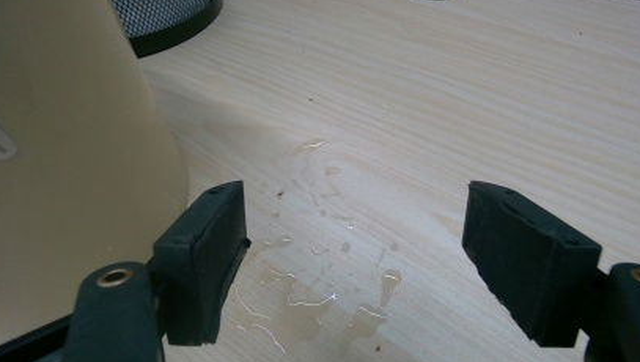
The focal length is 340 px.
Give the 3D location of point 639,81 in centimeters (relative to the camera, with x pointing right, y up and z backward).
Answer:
(24.2, 7.6, -25.3)

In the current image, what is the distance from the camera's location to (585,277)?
6.5 cm

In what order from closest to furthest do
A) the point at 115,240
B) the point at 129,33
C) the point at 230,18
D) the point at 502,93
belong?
1. the point at 115,240
2. the point at 502,93
3. the point at 129,33
4. the point at 230,18

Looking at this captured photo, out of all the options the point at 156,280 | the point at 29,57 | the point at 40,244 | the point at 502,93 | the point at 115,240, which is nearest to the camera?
the point at 156,280

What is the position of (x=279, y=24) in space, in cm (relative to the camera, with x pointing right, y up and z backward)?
(-3.7, 14.3, -31.0)

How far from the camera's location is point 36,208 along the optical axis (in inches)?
4.18

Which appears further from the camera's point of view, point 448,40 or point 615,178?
point 448,40

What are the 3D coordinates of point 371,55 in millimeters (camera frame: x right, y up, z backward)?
(42, 102, -277)

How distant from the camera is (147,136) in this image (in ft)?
0.483

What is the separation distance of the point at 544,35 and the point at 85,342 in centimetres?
36.8

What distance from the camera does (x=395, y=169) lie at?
204 millimetres

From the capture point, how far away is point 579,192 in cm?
19.2

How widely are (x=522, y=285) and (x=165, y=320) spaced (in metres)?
0.075

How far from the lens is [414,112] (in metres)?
0.234

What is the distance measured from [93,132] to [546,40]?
33.9 cm

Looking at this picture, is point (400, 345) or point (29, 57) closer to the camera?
point (29, 57)

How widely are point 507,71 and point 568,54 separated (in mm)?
64

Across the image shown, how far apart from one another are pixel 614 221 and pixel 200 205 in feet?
0.694

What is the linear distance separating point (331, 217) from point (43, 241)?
0.395ft

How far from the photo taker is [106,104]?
0.387 ft

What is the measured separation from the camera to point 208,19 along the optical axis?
1.018 feet

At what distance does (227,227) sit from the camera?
8.5 cm

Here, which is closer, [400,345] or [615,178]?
[400,345]
